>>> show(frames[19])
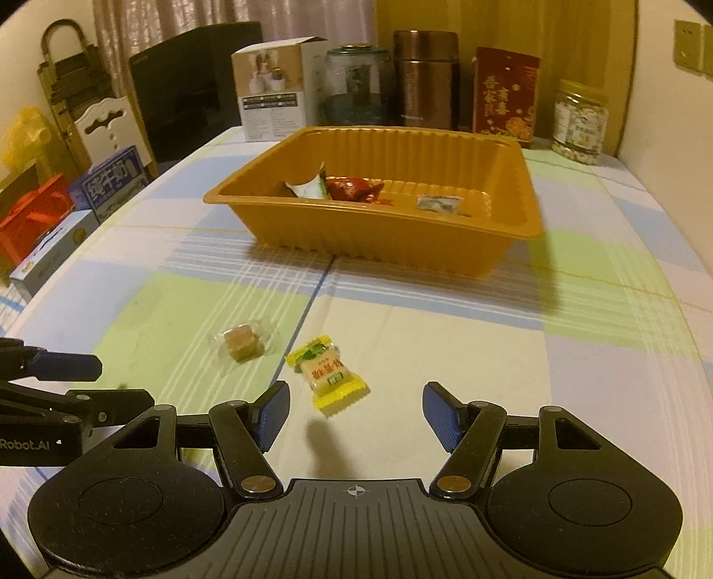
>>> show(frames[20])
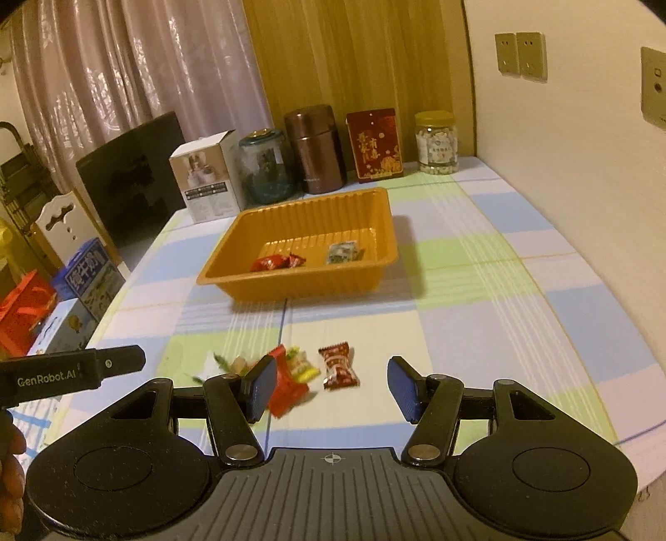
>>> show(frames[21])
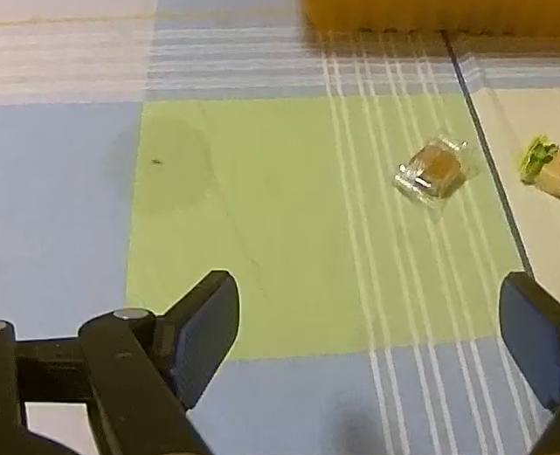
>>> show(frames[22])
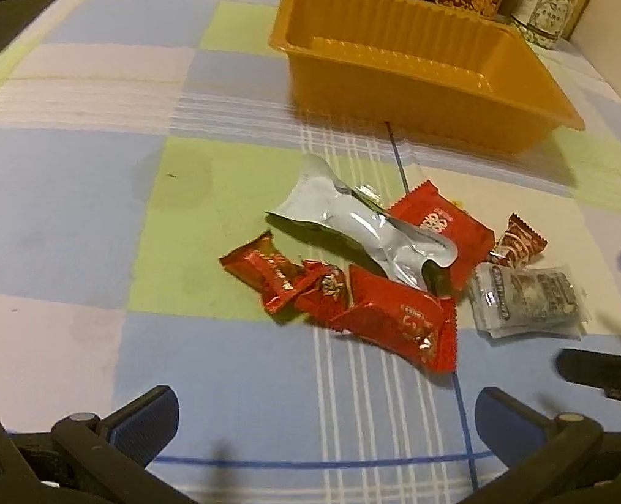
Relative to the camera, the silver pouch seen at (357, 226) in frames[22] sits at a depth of 26 cm.
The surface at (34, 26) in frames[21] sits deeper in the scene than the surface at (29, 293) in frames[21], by 11 cm.
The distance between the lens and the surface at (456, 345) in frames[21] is 26 cm.
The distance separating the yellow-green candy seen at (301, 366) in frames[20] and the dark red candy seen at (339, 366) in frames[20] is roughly 4 cm.
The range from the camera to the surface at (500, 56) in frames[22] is 47 cm.
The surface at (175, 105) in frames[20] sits 131 cm from the camera.
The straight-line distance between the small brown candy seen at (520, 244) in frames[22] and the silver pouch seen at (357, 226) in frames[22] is 12 cm.
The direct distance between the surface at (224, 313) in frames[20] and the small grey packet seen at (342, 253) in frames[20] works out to 20 cm.
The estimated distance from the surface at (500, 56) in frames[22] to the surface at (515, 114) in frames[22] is 18 cm.
